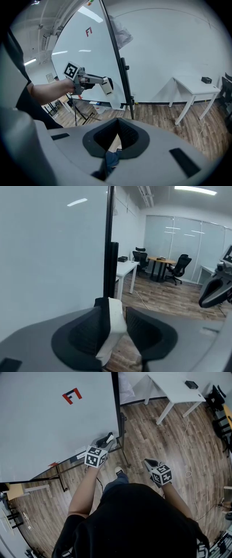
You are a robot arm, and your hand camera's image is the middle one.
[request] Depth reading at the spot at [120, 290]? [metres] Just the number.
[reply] 1.268
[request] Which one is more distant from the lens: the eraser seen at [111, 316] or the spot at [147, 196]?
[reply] spot at [147, 196]
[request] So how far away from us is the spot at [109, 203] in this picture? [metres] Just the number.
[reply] 0.133
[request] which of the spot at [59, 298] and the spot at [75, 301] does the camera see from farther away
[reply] spot at [75, 301]
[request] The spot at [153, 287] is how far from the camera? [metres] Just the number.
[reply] 2.525
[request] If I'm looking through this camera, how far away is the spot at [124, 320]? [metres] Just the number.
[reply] 0.111
